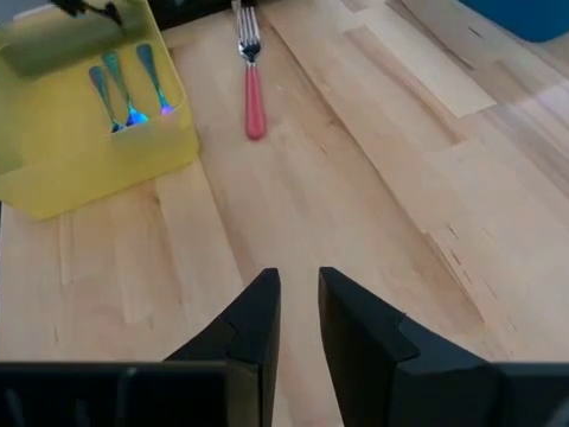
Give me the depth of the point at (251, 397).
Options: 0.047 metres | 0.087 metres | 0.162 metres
0.047 metres
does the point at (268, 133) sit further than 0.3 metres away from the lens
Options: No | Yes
Yes
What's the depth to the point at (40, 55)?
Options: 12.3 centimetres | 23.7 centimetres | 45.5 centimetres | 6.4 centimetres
45.5 centimetres
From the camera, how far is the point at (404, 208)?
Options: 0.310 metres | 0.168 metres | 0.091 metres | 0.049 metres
0.310 metres
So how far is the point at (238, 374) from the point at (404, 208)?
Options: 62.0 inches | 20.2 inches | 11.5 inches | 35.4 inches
11.5 inches
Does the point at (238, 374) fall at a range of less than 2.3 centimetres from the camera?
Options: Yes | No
No
